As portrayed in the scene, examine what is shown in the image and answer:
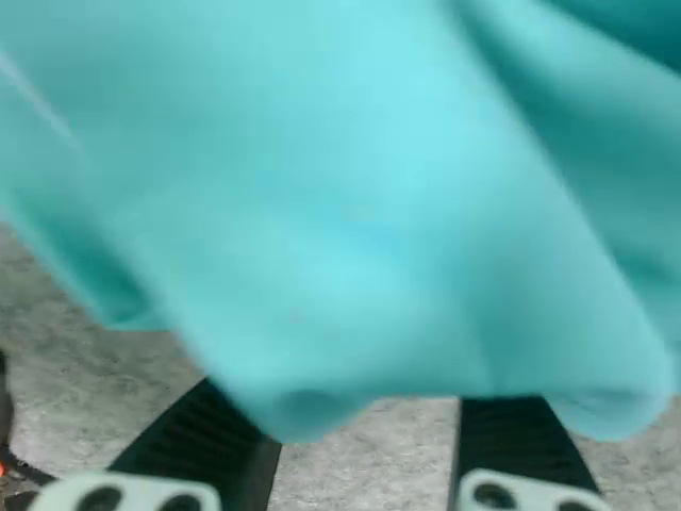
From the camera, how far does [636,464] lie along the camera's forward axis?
172 mm

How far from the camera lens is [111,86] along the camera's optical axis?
9.5 cm

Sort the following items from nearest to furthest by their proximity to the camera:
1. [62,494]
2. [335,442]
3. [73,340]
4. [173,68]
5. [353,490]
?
[62,494]
[173,68]
[73,340]
[335,442]
[353,490]

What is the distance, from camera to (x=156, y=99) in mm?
96

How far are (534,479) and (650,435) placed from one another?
0.112 meters

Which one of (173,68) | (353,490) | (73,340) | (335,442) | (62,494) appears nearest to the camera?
(62,494)

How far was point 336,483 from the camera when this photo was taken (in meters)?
0.192

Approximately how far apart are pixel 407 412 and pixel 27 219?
0.397ft

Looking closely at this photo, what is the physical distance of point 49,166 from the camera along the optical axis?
105 mm

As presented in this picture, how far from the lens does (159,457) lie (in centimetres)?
8.1

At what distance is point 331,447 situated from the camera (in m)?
0.176

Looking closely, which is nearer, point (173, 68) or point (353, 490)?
point (173, 68)

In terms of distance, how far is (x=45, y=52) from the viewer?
9.2 cm

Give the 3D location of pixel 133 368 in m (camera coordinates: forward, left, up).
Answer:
(0.153, 0.069, -0.036)

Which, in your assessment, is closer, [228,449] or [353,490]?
[228,449]

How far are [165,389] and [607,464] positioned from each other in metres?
0.157

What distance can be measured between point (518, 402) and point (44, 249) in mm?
110

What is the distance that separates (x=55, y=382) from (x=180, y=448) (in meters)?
0.102

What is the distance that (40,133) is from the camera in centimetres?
10.2

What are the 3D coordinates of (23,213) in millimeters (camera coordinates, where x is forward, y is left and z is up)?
(106, 72, 9)

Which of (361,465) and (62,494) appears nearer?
(62,494)

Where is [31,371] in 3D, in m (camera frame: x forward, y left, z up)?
(0.156, 0.104, -0.037)
